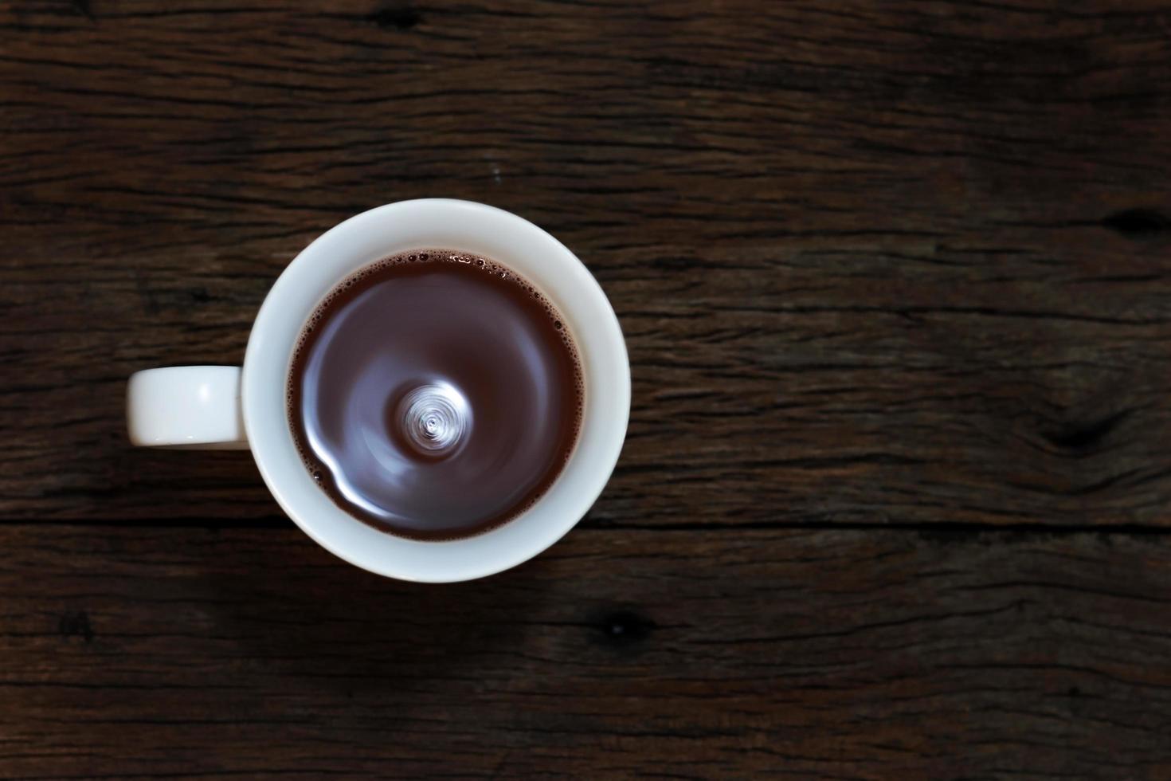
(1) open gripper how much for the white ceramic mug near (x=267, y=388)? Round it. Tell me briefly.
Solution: 8 cm
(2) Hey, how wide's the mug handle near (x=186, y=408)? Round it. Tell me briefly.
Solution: Roughly 2 cm.
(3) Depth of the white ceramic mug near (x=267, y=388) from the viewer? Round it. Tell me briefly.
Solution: Depth: 34 cm.
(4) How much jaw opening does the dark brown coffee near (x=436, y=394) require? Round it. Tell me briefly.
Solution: Probably around 7 cm.
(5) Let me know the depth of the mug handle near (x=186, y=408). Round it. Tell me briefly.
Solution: 33 cm, roughly.
